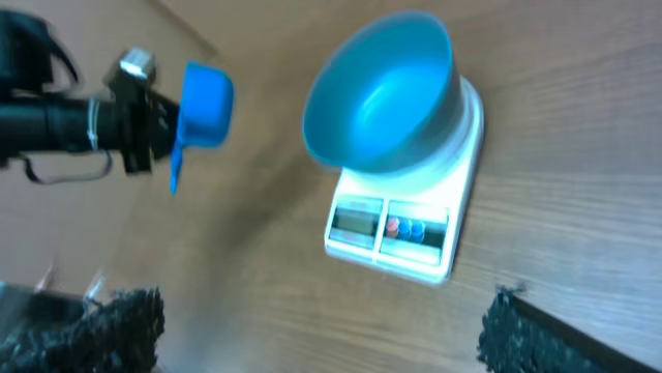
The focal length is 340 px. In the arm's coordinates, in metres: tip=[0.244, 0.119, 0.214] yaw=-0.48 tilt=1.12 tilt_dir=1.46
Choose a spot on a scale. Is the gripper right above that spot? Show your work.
Scale: at (396, 213)
Where the gripper would land: (509, 364)
Error right in the picture ≈ -0.067 m
Error up in the picture ≈ 0.137 m
Picture right, in the arm's axes = (cos(yaw), sin(yaw)) = (cos(-0.48), sin(-0.48)) = (0.887, -0.462)
Picture up, in the arm's axes = (-sin(yaw), cos(yaw)) = (0.462, 0.887)
Move = error right × picture right + error up × picture up = -0.067 × (0.887, -0.462) + 0.137 × (0.462, 0.887) = (0.004, 0.152) m
Goal = tip + move = (0.244, 0.119) + (0.004, 0.152) = (0.248, 0.271) m
Distance to move = √(0.004² + 0.152²) = 0.152 m
Lined up (within 0.02 m)? 0.152 ≥ 0.02, so no
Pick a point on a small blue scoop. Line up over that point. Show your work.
Small blue scoop: at (208, 92)
Where the gripper would land: (509, 364)
Error right in the picture ≈ -0.174 m
Error up in the picture ≈ 0.232 m
Picture right, in the arm's axes = (cos(yaw), sin(yaw)) = (cos(-0.48), sin(-0.48)) = (0.887, -0.462)
Picture up, in the arm's axes = (-sin(yaw), cos(yaw)) = (0.462, 0.887)
Move = error right × picture right + error up × picture up = -0.174 × (0.887, -0.462) + 0.232 × (0.462, 0.887) = (-0.047, 0.286) m
Goal = tip + move = (0.244, 0.119) + (-0.047, 0.286) = (0.197, 0.405) m
Distance to move = √((-0.047)² + 0.286²) = 0.290 m
Lined up to begin with (within 0.02 m)? 0.290 ≥ 0.02, so no
